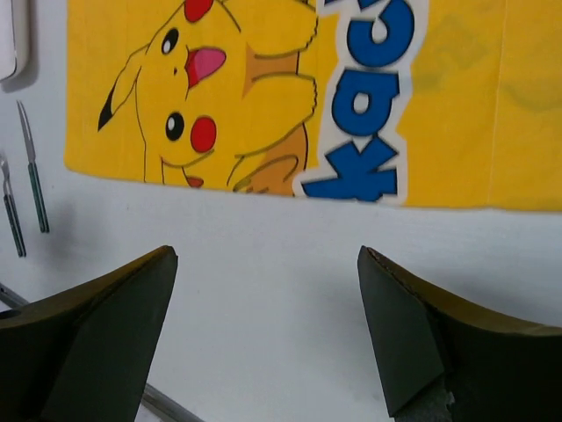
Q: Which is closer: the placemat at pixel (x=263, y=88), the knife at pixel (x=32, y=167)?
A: placemat
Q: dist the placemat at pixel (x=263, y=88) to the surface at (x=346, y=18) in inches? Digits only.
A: 3.2
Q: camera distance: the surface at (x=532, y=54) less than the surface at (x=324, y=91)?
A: Yes.
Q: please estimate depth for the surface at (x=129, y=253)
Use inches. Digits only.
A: 16.2
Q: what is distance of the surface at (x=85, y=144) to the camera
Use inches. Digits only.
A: 17.9
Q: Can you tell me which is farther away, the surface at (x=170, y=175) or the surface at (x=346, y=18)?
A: surface at (x=170, y=175)
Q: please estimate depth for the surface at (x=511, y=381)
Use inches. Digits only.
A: 2.2
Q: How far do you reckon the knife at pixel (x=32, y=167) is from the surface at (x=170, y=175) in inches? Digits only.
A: 13.5
